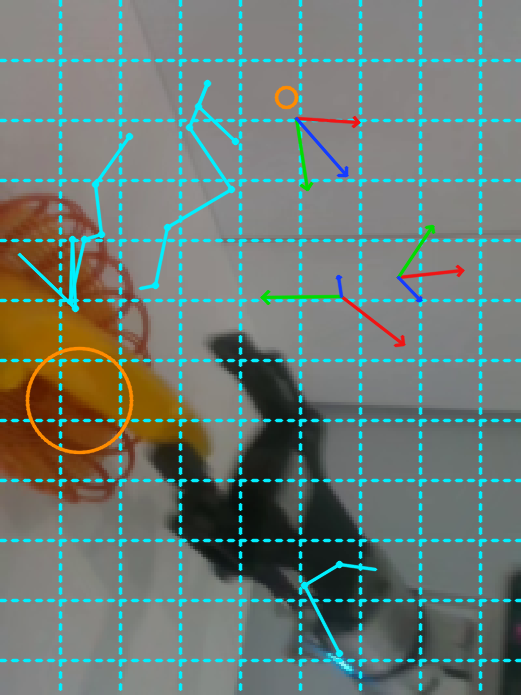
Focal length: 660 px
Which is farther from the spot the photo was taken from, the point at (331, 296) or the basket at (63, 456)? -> the point at (331, 296)
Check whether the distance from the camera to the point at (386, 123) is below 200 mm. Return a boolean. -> false
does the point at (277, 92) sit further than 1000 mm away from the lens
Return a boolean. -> false
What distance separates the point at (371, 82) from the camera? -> approx. 487 mm
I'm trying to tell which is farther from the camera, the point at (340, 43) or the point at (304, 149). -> the point at (304, 149)
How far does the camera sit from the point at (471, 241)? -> approx. 619 mm
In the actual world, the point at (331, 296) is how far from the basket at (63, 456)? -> approx. 445 mm
